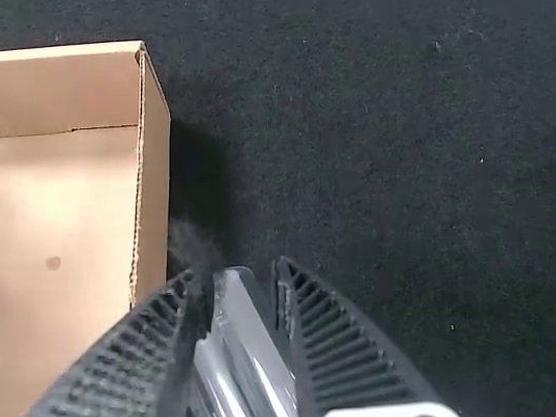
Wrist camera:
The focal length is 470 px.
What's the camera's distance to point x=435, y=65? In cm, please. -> 23.4cm
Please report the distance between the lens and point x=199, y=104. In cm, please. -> 23.5cm
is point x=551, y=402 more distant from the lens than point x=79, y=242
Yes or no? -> no
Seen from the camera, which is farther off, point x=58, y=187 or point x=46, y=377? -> point x=58, y=187
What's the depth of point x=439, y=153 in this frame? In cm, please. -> 21.7cm
